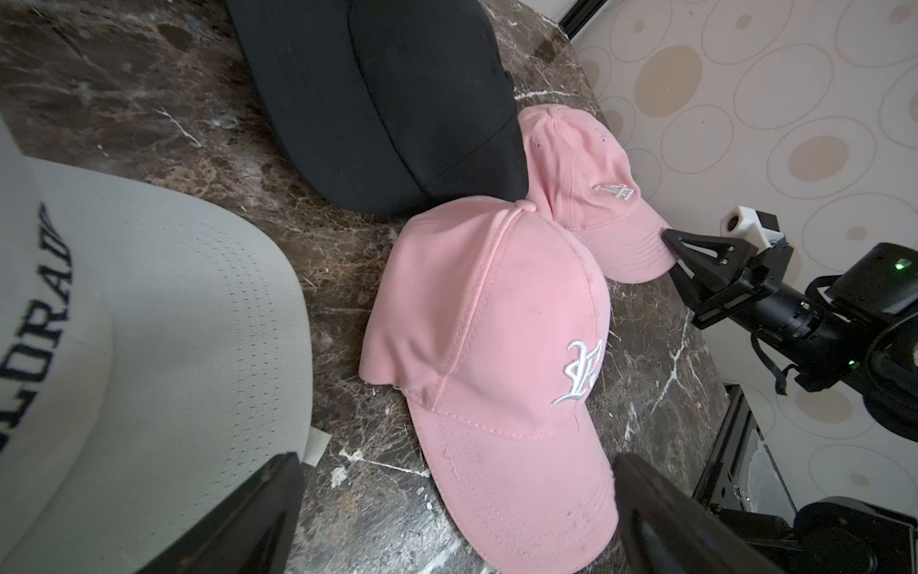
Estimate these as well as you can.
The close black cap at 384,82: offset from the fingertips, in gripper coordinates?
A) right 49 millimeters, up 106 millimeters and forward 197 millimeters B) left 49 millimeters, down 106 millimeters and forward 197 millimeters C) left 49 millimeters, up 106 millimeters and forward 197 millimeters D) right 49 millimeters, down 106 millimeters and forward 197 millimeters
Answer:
C) left 49 millimeters, up 106 millimeters and forward 197 millimeters
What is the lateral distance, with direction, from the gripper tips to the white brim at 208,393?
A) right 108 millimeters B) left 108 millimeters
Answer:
B) left 108 millimeters
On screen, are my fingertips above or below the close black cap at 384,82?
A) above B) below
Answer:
B) below
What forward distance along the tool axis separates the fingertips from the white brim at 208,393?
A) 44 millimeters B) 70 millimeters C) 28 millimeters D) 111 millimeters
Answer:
A) 44 millimeters
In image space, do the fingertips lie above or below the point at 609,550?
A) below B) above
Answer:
B) above
